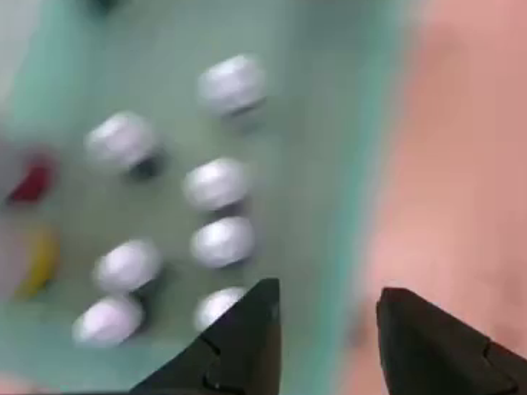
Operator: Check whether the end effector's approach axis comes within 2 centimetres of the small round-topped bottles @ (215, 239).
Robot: no
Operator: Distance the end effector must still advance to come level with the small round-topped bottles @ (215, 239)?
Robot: 78 millimetres
